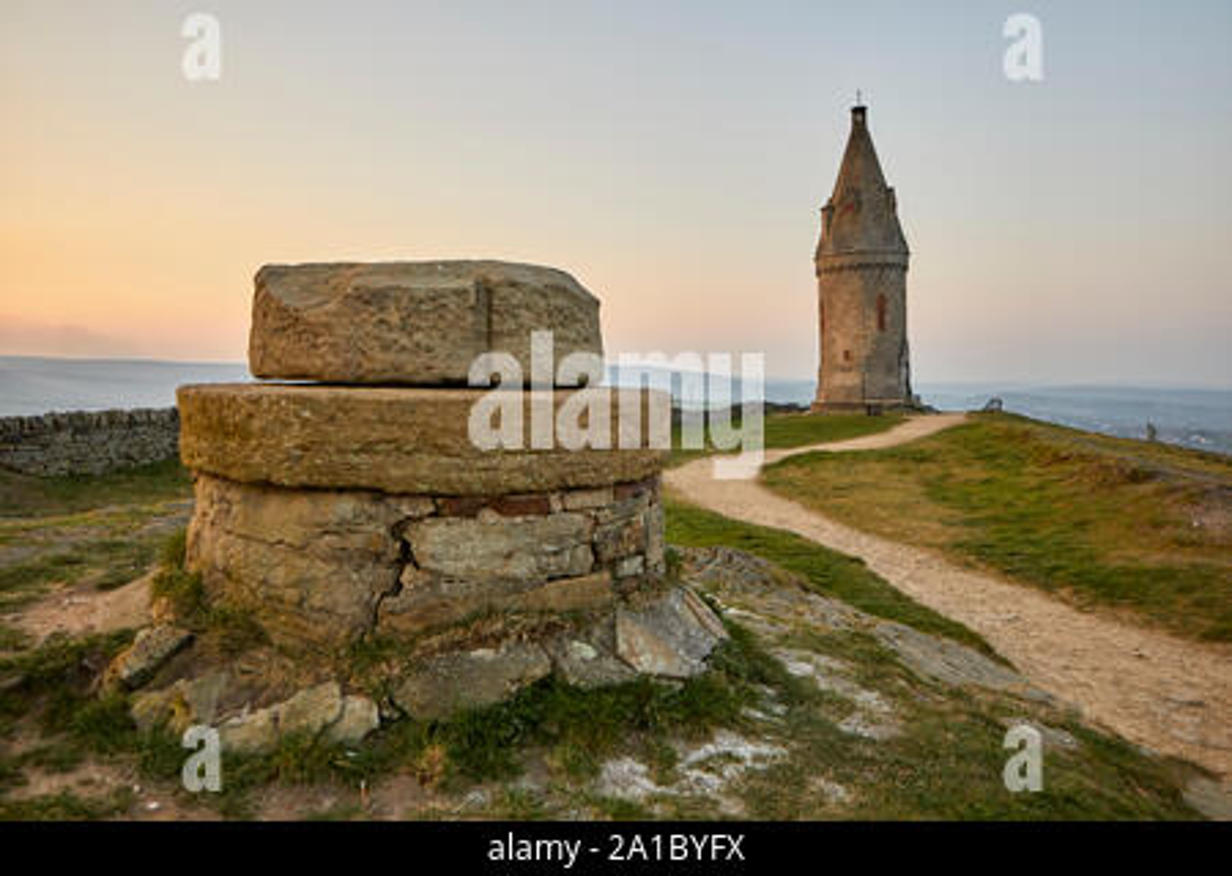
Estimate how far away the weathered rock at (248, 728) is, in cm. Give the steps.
Edges: (219, 730), (278, 730)
Actual size ≈ 29.2 cm
Size in pixels = 278 − 219 = 59 px
Focal length ≈ 740 px
Distance from the camera = focal length × actual size ÷ size in pixels = 740 × 29.2 ÷ 59 = 366.2 cm
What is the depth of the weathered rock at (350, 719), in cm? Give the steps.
Edges: (328, 727), (379, 727)
Actual size ≈ 25.3 cm
Size in pixels = 379 − 328 = 51 px
Distance from the camera = focal length × actual size ÷ size in pixels = 740 × 25.3 ÷ 51 = 367.1 cm
